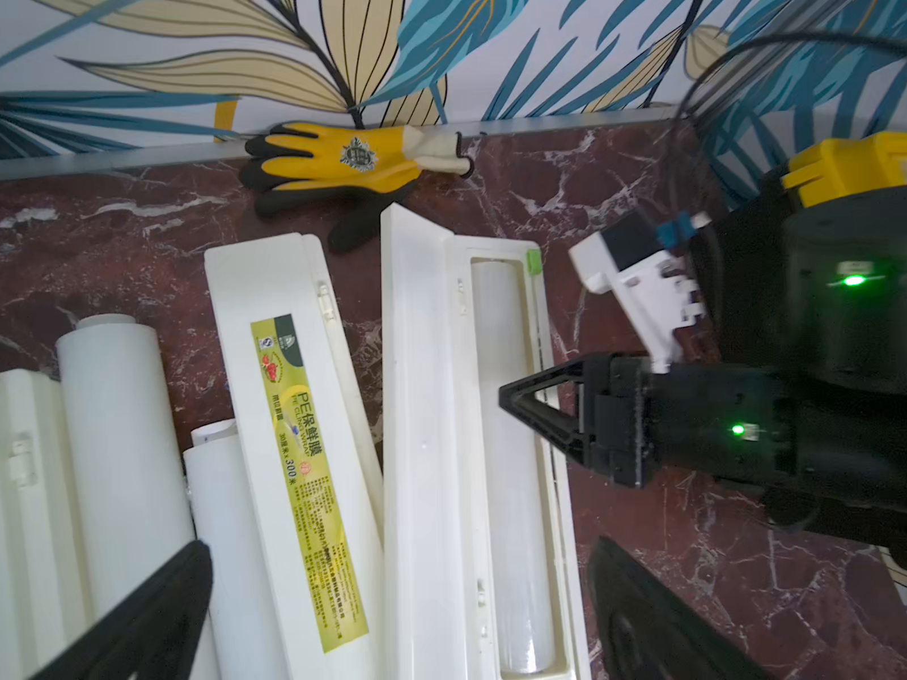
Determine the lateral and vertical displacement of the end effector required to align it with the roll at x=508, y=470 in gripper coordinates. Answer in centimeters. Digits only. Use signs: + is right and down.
9.0, 13.9
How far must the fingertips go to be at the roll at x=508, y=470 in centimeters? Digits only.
23.5
